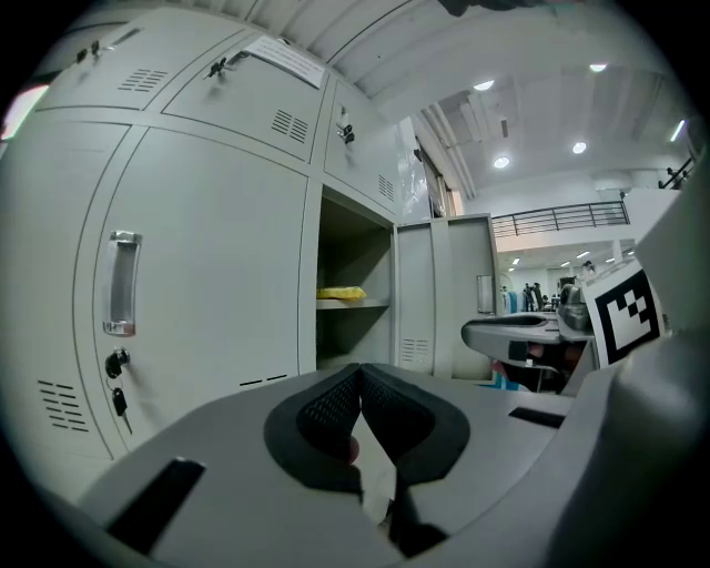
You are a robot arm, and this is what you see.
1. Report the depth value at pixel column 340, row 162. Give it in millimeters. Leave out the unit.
306
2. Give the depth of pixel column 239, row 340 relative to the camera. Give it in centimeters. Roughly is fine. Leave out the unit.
17
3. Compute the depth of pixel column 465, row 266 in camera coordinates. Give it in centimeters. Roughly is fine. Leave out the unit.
37
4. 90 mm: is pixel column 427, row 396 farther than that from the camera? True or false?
False
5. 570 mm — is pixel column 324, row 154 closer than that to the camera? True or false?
True
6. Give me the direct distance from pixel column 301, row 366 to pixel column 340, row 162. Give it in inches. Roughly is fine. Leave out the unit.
15
